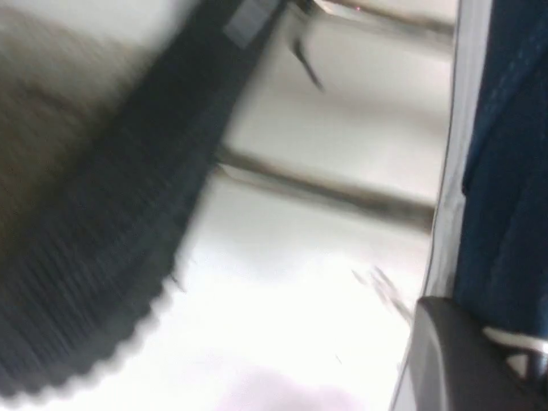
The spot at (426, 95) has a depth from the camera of 25 cm.
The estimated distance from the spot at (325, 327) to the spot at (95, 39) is 17 cm.
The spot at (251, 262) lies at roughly 23 cm from the camera.
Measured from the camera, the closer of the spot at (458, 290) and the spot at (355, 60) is the spot at (458, 290).
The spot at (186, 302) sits 23 cm from the camera.
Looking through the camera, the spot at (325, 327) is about 23 cm away.
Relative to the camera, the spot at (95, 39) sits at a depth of 24 cm.
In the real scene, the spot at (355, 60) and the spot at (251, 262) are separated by 11 cm, point to point.
